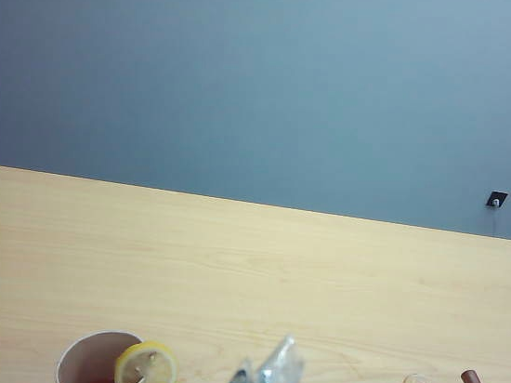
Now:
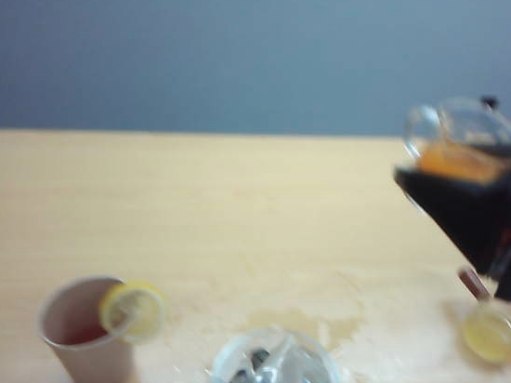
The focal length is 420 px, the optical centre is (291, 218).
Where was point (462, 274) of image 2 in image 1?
[464, 374]
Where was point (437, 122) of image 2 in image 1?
moved
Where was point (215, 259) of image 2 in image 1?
[224, 326]
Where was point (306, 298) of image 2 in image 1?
[308, 379]
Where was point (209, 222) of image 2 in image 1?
[223, 288]
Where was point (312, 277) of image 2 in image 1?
[317, 357]
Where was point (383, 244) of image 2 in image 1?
[389, 333]
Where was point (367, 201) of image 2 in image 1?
[377, 286]
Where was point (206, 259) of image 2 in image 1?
[216, 325]
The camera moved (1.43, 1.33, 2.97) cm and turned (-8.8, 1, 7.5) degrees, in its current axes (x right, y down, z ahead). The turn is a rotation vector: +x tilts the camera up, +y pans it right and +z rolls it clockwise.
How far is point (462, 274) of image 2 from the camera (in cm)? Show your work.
Match in image 1: (464, 374)
Lens distortion: small
With the camera's turn undone = (464, 374) rotated by (8.8, -1, -7.5) degrees = (463, 281)
Parallax in y = 281 - 274 = 7 px, too small to triangulate
Depth: about 52.1 cm
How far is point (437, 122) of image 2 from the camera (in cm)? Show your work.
Match in image 1: it moved, so can't triangulate
Depth: about 27.9 cm
